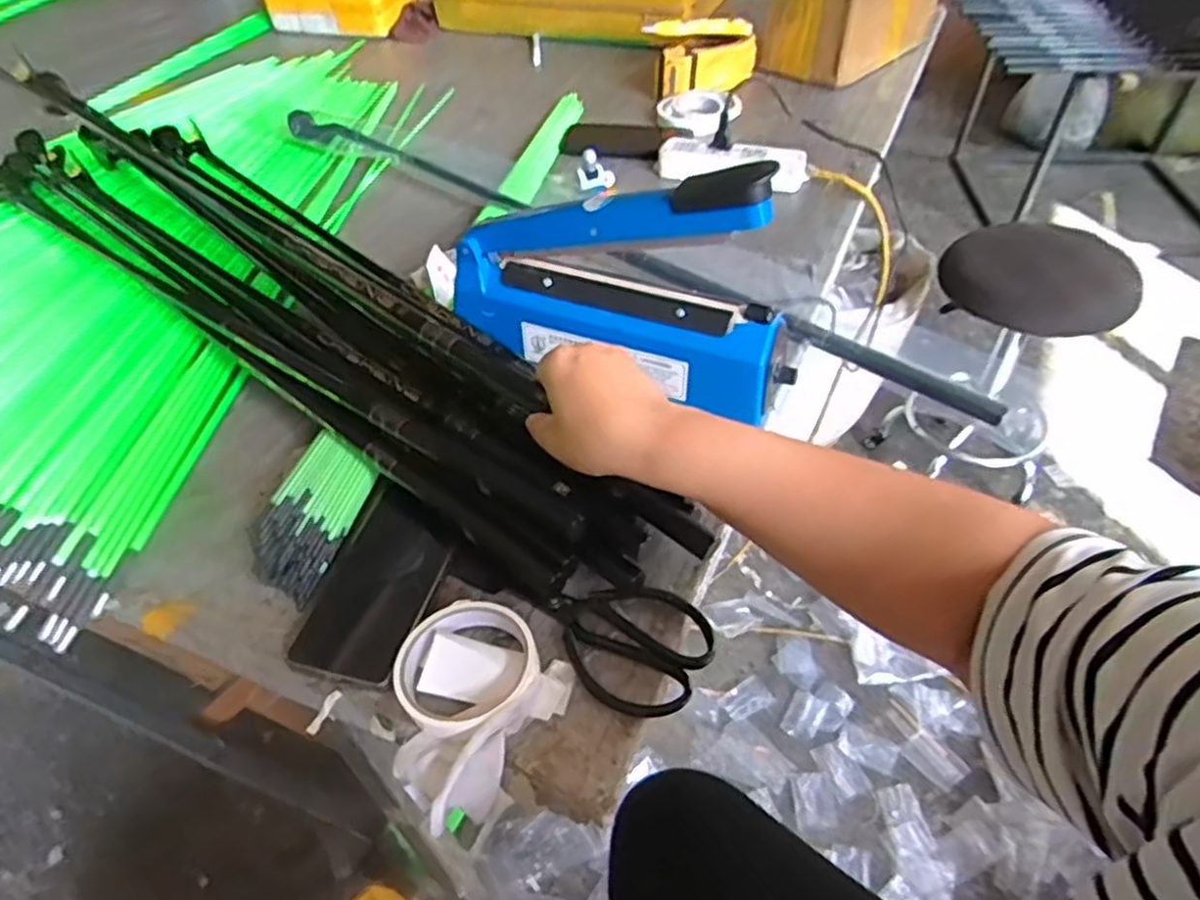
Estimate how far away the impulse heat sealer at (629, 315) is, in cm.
57.2
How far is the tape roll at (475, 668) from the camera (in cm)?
45.7
